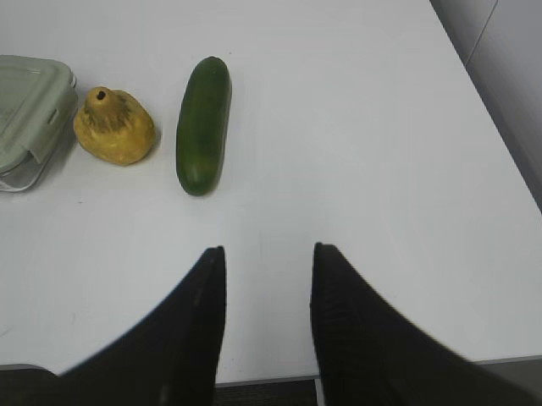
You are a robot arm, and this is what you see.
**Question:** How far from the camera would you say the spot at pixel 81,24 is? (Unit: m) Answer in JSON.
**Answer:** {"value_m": 0.539}

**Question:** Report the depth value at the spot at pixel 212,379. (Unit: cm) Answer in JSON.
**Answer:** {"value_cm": 10.1}

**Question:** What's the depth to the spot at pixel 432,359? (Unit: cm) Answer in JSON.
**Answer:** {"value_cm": 6.7}

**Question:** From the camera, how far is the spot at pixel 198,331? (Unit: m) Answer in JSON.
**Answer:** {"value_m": 0.080}

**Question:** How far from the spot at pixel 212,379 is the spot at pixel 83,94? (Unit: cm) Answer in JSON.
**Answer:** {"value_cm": 44.3}

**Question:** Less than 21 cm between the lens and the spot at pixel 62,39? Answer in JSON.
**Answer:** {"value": false}

